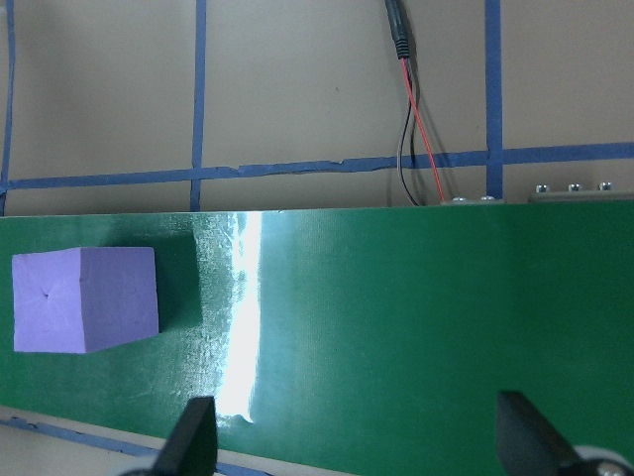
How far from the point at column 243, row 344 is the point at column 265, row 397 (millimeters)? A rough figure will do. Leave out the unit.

34

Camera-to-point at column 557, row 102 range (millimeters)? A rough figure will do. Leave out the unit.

292

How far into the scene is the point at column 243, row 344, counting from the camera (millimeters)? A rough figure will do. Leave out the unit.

285

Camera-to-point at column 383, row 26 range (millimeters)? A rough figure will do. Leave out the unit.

337

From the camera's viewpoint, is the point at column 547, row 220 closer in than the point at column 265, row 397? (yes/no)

yes

